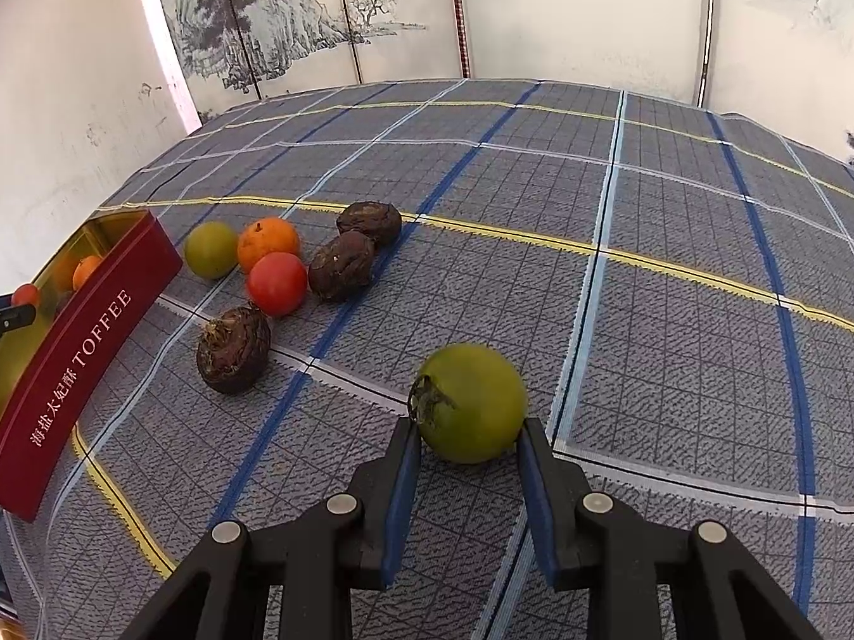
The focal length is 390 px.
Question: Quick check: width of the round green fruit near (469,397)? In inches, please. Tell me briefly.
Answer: Close to 1.3 inches.

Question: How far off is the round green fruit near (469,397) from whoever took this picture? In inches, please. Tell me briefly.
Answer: The round green fruit near (469,397) sits about 4.2 inches away.

